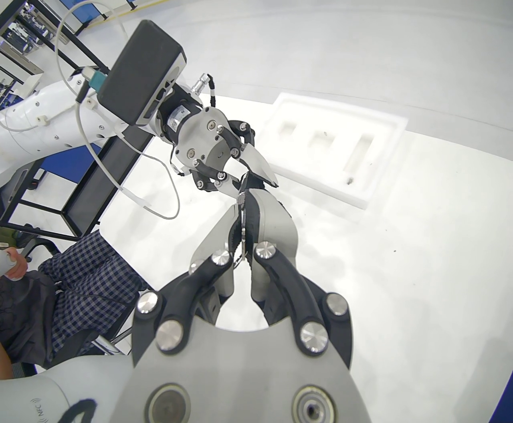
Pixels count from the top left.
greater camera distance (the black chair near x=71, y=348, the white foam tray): the black chair
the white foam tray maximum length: 30 cm
